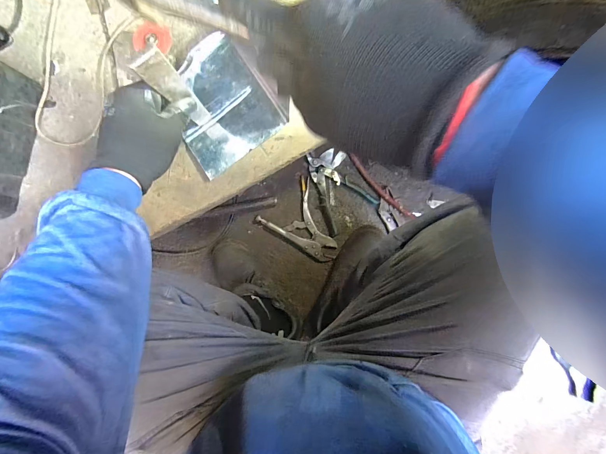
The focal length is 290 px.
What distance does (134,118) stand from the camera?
0.333 meters

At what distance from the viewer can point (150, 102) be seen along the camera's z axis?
342 mm

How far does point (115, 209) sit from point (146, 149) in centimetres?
8.5

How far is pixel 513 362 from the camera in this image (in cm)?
32.5

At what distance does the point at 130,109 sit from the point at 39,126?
2.206 feet

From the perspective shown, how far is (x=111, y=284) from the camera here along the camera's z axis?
29.8cm

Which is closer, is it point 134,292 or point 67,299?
point 67,299

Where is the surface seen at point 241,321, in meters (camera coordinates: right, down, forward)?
(-0.113, 0.174, 0.542)

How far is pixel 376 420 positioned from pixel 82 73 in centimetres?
101.8

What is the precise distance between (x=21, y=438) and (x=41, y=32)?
1.006 m

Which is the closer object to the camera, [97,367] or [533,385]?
[97,367]

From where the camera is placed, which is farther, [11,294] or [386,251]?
[386,251]

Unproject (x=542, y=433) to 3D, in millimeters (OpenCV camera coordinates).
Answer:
(647, 560, 795)

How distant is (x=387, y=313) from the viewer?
37.7 centimetres

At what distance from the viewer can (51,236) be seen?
0.274 meters

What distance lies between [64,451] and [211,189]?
33.8 cm

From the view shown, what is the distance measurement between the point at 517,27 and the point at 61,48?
1.026 meters

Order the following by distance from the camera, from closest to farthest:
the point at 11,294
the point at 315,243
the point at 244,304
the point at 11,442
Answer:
1. the point at 11,442
2. the point at 11,294
3. the point at 244,304
4. the point at 315,243

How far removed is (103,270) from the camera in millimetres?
291

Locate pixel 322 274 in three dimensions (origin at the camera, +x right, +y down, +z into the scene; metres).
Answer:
(0.050, 0.125, 0.770)

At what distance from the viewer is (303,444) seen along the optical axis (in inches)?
9.94

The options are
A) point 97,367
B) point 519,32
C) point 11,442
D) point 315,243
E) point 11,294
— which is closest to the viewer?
point 11,442

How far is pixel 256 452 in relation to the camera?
240 mm
